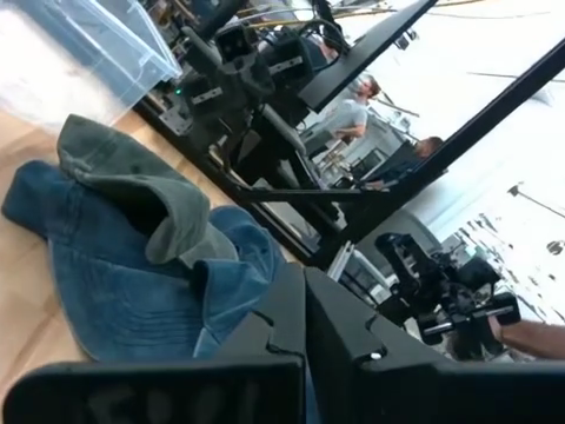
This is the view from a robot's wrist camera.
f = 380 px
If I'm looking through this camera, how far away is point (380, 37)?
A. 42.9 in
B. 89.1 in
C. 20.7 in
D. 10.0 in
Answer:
A.
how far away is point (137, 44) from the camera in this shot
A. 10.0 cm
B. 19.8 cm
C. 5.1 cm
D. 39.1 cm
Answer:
D.
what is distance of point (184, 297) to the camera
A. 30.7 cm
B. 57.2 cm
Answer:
A.
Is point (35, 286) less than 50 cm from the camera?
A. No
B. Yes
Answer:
B.
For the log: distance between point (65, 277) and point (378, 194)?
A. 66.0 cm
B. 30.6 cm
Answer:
A.
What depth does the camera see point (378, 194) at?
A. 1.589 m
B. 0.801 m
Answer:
B.
